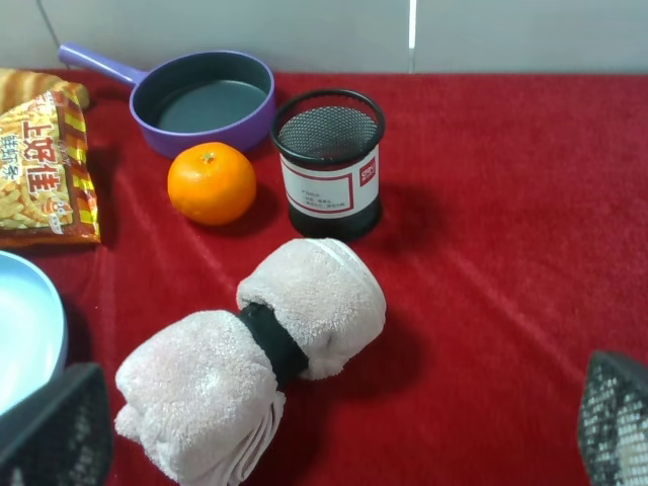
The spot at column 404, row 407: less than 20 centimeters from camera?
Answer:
no
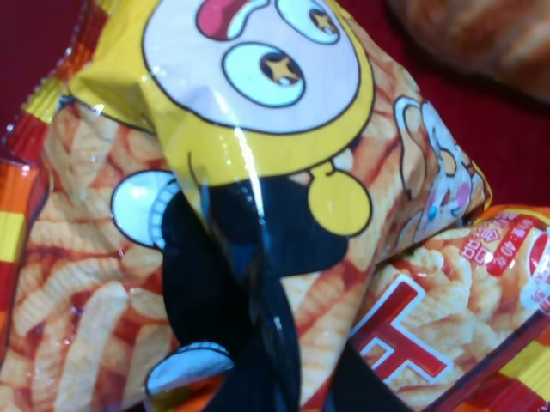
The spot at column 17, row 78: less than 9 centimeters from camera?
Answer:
no
